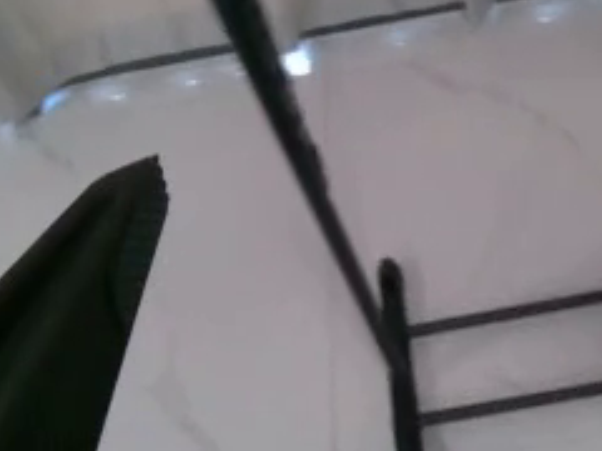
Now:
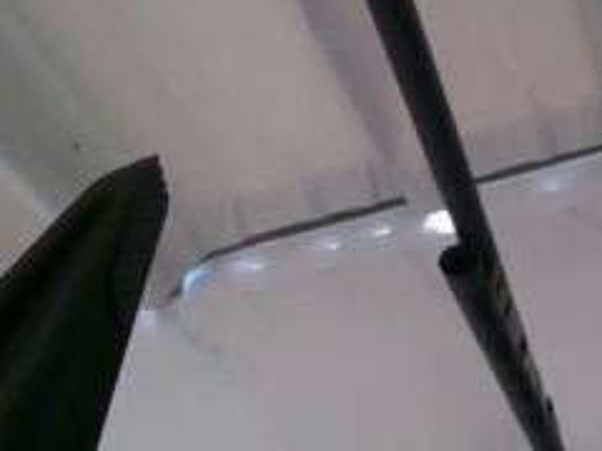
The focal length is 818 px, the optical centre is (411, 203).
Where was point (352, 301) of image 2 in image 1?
[203, 129]
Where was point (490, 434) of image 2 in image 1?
[312, 242]
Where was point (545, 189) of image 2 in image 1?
[392, 42]
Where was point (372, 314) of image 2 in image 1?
[220, 140]
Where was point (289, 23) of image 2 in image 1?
out of view
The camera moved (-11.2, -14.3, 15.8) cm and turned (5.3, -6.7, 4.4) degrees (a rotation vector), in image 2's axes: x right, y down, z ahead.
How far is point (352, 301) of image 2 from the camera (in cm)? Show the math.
In image 1: (203, 129)
Lens distortion: small
Corrected for the turn = (203, 129) rotated by (-5.3, 6.7, -4.4) degrees = (301, 218)
Shift in y = 218 - 301 = -83 px
Pixels from centre = 218 - 203 = 15 px
Depth = (focal length * move down - pixels from centre * move ahead) / shift = (818 * (-14.3) - 15 * 15.8) / (-83) = (-11697.4 - 237) / (-83) = -11934.4 / (-83) = 143.8 cm
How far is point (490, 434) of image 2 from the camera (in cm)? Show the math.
In image 1: (312, 242)
Lens distortion: small
Corrected for the turn = (312, 242) rotated by (-5.3, 6.7, -4.4) degrees = (414, 322)
Shift in y = 322 - 434 = -112 px
Pixels from centre = 322 - 203 = 119 px
Depth = (focal length * move down - pixels from centre * move ahead) / shift = (818 * (-14.3) - 119 * 15.8) / (-112) = (-11697.4 - 1880.2) / (-112) = -13577.6 / (-112) = 121.2 cm
